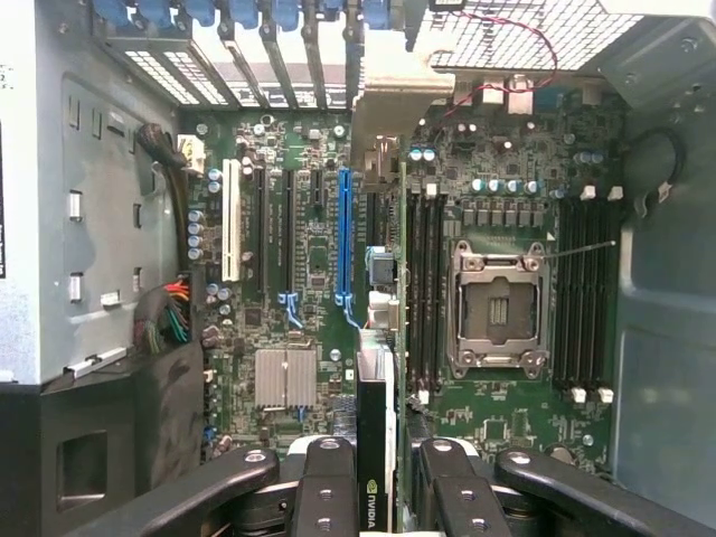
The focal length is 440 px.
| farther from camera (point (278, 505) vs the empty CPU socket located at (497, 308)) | The empty CPU socket located at (497, 308) |
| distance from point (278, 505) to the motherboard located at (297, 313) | 9 inches |
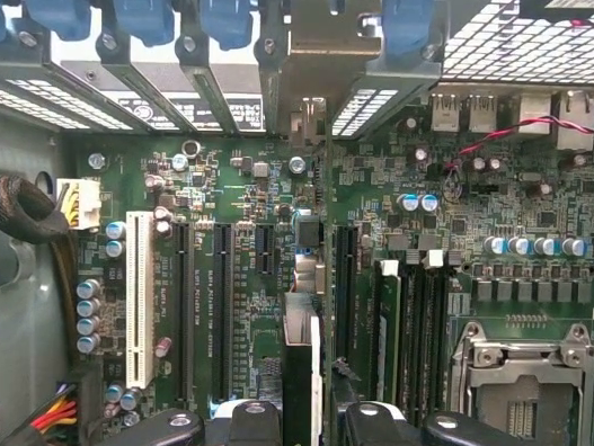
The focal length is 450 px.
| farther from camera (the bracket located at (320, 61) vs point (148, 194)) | Point (148, 194) |
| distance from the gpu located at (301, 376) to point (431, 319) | 5 inches |
